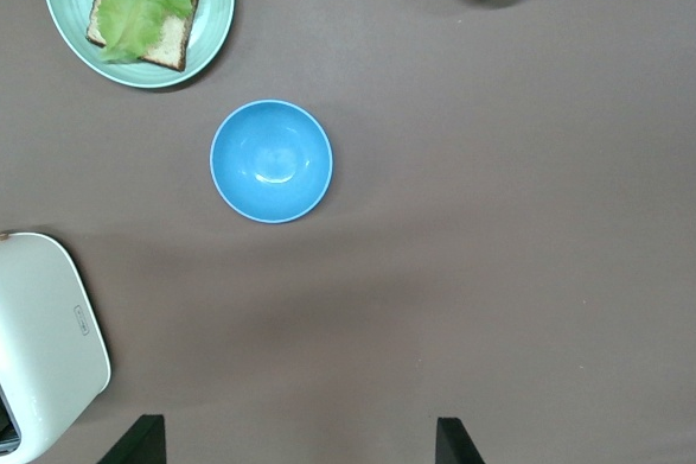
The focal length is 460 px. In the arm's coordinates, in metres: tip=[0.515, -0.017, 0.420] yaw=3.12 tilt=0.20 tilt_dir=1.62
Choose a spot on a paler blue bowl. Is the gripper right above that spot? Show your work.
Paler blue bowl: at (272, 161)
Spot straight below the gripper: (317, 205)
Error right in the image ≈ -0.053 m
Error up in the image ≈ 0.056 m
Image right, in the arm's axes = (cos(yaw), sin(yaw)) = (cos(3.12), sin(3.12)) = (-1.000, 0.022)
Image up, in the arm's axes = (-sin(yaw), cos(yaw)) = (-0.022, -1.000)
Move = error right × image right + error up × image up = -0.053 × (-1.000, 0.022) + 0.056 × (-0.022, -1.000) = (0.052, -0.057) m
Goal = tip + move = (0.515, -0.017) + (0.052, -0.057) = (0.567, -0.074) m
Distance to move = √(0.052² + (-0.057)²) = 0.077 m
Lined up (within 0.02 m)? 0.077 ≥ 0.02, so no
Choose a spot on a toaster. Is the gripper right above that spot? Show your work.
Toaster: at (14, 361)
Spot straight below the gripper: (317, 205)
Error right in the image ≈ -0.303 m
Error up in the image ≈ -0.119 m
Image right, in the arm's axes = (cos(yaw), sin(yaw)) = (cos(3.12), sin(3.12)) = (-1.000, 0.022)
Image up, in the arm's axes = (-sin(yaw), cos(yaw)) = (-0.022, -1.000)
Move = error right × image right + error up × image up = -0.303 × (-1.000, 0.022) + (-0.119) × (-0.022, -1.000) = (0.306, 0.112) m
Goal = tip + move = (0.515, -0.017) + (0.306, 0.112) = (0.821, 0.095) m
Distance to move = √(0.306² + 0.112²) = 0.326 m
Lined up (within 0.02 m)? 0.326 ≥ 0.02, so no
